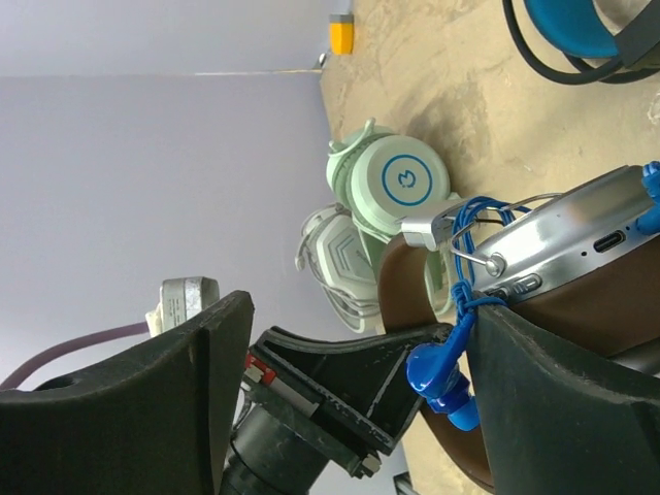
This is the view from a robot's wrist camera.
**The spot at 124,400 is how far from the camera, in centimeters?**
~7.2 cm.

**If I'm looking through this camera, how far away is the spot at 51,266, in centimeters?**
~67.6 cm.

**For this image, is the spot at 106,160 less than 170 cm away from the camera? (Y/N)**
Y.

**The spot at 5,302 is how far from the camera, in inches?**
~25.7 in.

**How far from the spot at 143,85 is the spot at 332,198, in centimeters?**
~36.1 cm.

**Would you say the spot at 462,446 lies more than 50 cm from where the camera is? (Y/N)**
N.

